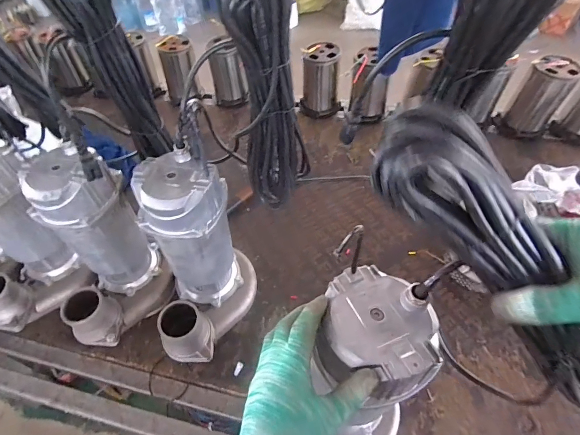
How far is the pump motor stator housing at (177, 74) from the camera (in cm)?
124.2
